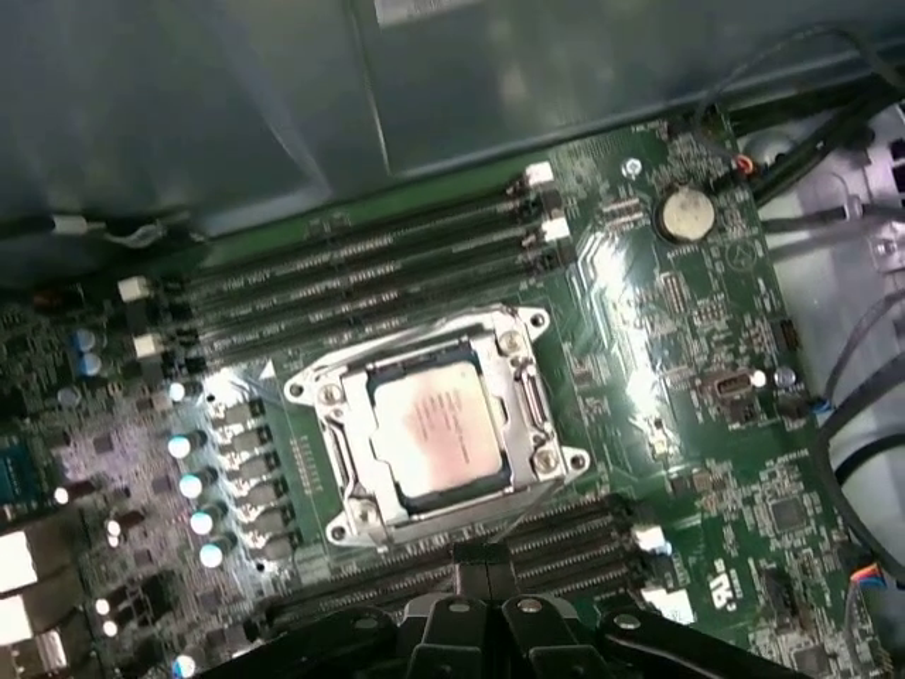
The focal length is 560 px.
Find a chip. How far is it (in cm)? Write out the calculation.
Location: (789, 515)
Edge pixels: (772, 518), (805, 510)
Span in pixels = √((805 − 772)² + (518 − 510)²) = 34 px
Physical span ≈ 1.3 cm
Depth = focal length × physical span ÷ span in pixels = 560 × 1.3 ÷ 34 = 21.4 cm
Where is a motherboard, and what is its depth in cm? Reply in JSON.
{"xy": [535, 352], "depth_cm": 21.4}
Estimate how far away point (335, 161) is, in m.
0.178
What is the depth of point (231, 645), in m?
0.204
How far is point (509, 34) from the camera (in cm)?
13.0
